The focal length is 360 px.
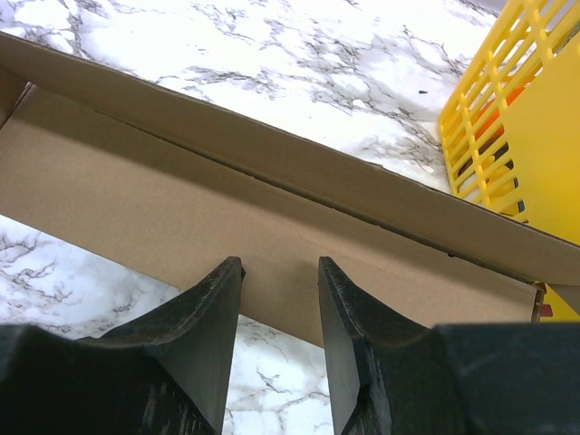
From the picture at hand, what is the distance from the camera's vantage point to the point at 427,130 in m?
0.395

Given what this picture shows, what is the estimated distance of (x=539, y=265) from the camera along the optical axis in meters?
0.141

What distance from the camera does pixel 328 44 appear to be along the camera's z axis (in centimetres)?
41.5

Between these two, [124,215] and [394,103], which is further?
[394,103]

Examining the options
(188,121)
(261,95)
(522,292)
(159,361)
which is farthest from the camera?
(261,95)

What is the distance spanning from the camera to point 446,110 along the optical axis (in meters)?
0.364

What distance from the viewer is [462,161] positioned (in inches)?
13.13

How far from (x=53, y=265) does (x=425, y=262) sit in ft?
1.037

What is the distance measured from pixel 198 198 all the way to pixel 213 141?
1.13 inches

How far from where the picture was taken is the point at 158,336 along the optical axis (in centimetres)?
7.3

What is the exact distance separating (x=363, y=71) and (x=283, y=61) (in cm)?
9.4

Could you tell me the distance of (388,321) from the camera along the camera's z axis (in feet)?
0.267

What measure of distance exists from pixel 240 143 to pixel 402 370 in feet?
0.360

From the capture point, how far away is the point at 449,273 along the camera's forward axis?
160mm

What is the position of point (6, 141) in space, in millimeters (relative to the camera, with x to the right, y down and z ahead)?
(-125, -34, 154)

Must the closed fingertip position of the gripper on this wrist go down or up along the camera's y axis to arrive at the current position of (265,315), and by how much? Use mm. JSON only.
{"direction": "down", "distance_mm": 22}

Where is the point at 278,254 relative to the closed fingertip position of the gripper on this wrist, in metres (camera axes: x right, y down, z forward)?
(0.000, -0.004, 0.008)

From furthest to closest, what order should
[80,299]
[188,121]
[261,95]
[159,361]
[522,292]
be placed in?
[261,95] → [80,299] → [522,292] → [188,121] → [159,361]

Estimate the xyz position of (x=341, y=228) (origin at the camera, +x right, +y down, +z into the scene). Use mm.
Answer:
(22, 4, 162)

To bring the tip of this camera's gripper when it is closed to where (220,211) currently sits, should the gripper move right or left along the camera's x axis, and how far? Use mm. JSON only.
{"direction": "left", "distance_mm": 26}

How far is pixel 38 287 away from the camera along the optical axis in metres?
0.309

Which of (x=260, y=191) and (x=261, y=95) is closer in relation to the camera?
(x=260, y=191)

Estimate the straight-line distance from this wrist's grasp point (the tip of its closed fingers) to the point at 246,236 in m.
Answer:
0.021

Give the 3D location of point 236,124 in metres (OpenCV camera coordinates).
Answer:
(-0.020, -0.033, 0.125)

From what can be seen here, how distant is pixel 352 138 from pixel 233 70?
15.2 centimetres

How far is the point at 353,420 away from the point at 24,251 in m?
0.352

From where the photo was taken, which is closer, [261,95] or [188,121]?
[188,121]
